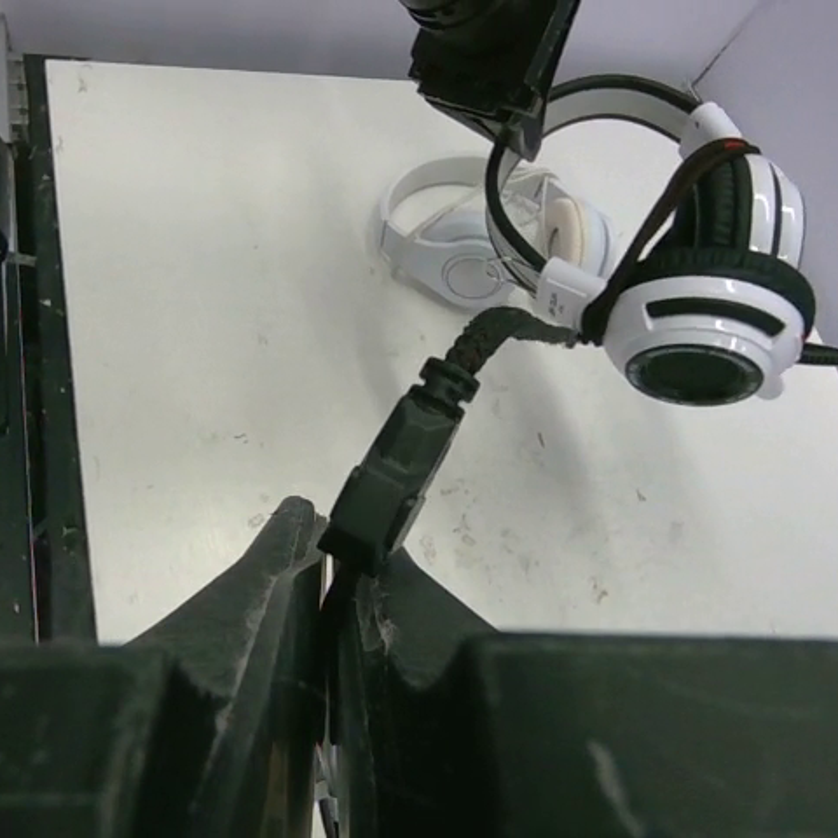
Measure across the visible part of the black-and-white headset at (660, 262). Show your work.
Real span ≈ 12.8 cm
Opposite edges: (584, 337), (768, 158)
Span in the image = √((768 - 584)² + (337 - 158)²) = 257 px
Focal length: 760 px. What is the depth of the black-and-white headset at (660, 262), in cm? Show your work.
Depth = focal length · real span / span in the image = 760 · 12.8 / 257 = 37.9 cm
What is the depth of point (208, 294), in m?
0.581
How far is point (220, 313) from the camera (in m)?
0.577
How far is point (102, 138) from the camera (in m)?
0.619
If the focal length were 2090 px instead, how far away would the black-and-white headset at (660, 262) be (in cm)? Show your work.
Depth = focal length · real span / span in the image = 2090 · 12.8 / 257 = 104.1 cm
